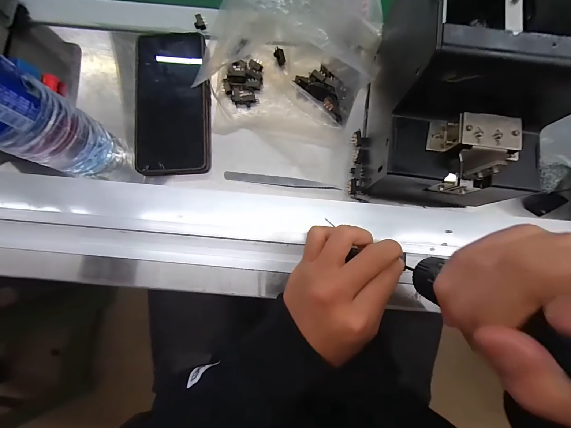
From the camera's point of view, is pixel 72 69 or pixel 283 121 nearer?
pixel 283 121

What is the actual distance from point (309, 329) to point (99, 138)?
28.9 centimetres

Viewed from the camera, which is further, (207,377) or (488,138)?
(207,377)

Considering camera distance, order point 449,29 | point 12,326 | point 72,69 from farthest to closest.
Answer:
point 12,326 → point 72,69 → point 449,29

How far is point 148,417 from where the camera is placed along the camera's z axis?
0.241 m

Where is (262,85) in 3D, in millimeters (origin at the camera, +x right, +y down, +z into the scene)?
(-27, -154, 318)

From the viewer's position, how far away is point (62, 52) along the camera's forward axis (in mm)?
378

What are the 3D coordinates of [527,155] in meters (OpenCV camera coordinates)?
(0.206, -0.050, 0.226)

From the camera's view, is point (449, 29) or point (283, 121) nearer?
point (449, 29)

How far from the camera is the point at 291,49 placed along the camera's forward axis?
1.023 ft

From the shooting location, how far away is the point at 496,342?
11.0 centimetres

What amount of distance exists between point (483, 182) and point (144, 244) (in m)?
0.317

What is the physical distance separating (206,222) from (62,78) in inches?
12.98

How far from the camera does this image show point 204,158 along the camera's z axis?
29.3cm

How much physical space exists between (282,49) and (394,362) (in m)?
0.371

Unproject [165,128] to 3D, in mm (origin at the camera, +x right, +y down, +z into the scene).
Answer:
(-131, -93, 290)

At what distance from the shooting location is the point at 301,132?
31.2 cm

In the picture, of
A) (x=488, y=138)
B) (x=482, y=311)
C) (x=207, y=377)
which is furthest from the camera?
(x=207, y=377)

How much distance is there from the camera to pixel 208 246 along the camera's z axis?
0.259 meters

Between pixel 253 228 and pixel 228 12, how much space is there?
24.6 centimetres

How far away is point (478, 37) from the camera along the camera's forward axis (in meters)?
0.168

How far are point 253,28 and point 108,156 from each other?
220 mm

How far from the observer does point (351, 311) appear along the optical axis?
0.614 feet
